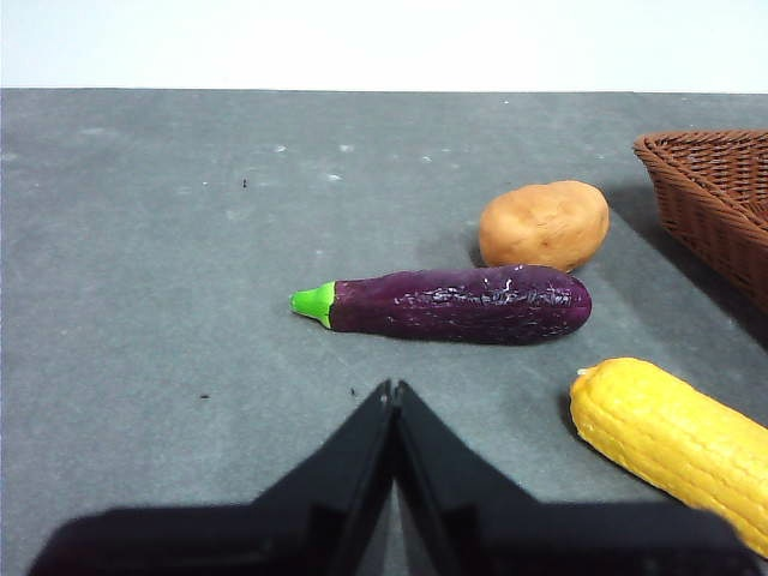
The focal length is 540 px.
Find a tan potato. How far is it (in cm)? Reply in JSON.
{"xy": [543, 225], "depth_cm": 33.8}
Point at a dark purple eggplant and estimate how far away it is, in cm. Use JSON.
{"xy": [463, 304], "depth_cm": 29.5}
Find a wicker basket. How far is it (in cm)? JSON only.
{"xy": [715, 199], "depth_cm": 34.5}
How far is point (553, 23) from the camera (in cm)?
70.5
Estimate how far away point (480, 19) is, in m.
0.688
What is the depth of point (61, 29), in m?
0.619
